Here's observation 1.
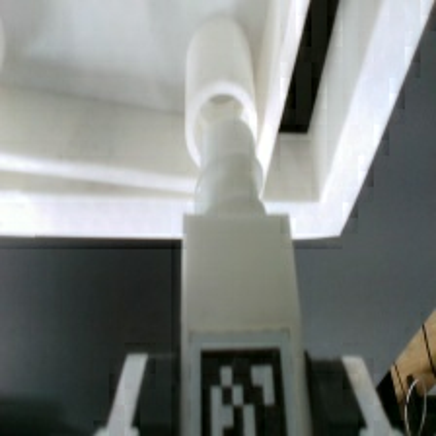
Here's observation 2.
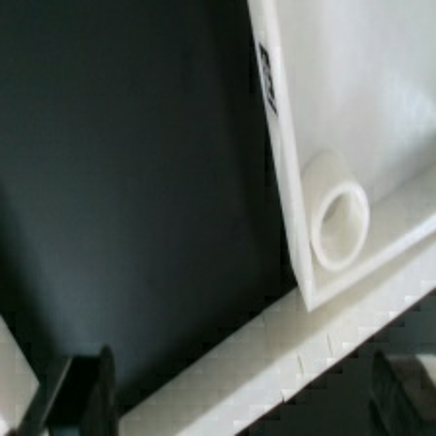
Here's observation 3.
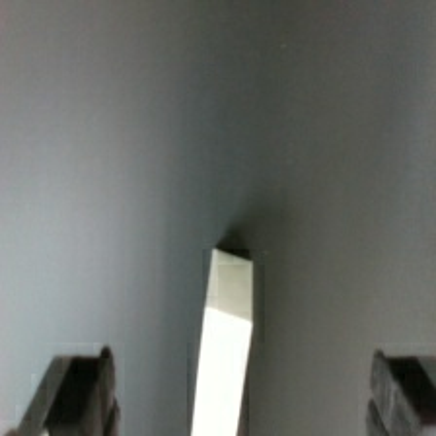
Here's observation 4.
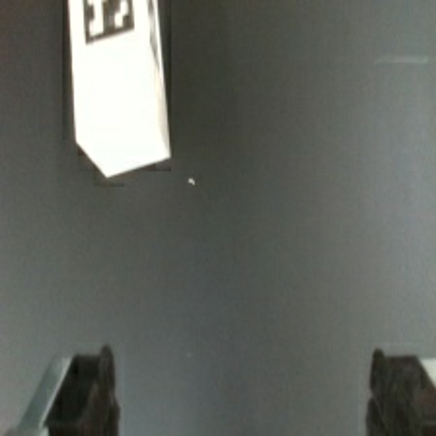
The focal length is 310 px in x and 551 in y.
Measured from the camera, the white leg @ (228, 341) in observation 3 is 0.131 metres away.
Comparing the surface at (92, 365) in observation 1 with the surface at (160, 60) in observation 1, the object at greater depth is the surface at (92, 365) in observation 1.
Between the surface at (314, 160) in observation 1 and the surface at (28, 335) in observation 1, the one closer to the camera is the surface at (314, 160) in observation 1.
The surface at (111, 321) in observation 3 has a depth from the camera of 0.176 metres.
